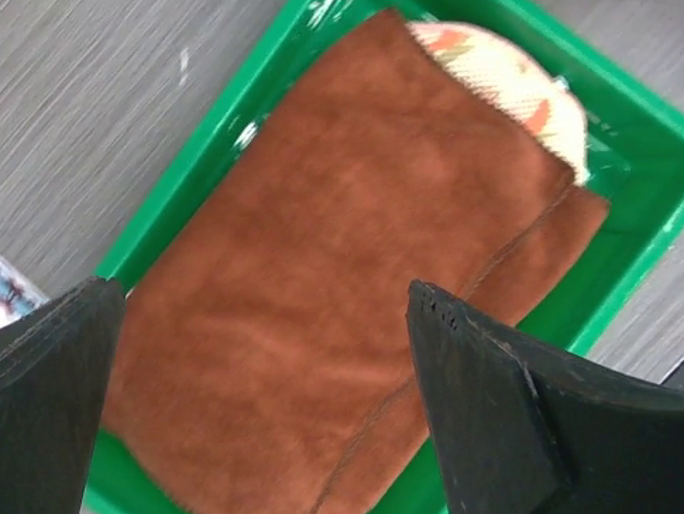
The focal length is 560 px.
the on-screen vertical direction for getting the brown towel at x=263, y=396 to the green tray at x=655, y=161 is up
To place the green tray at x=655, y=161 at the brown towel at x=263, y=396, the robot would have to move it horizontally to the left in the image.
